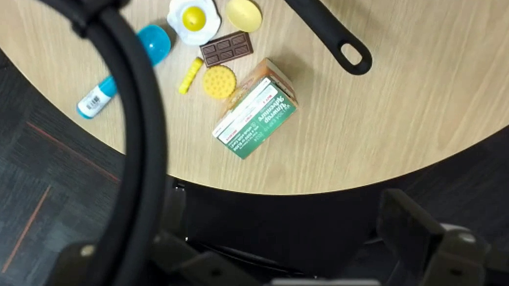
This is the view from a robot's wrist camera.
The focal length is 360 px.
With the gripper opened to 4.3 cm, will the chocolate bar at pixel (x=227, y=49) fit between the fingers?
Yes
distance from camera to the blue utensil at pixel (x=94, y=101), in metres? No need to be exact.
0.51 m
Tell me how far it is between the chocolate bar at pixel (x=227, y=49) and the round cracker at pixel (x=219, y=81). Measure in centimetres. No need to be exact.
5 cm
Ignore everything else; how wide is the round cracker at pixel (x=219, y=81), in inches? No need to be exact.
2 in
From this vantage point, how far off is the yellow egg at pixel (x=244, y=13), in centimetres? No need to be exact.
46 cm
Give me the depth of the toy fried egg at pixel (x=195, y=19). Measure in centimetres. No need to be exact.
47 cm
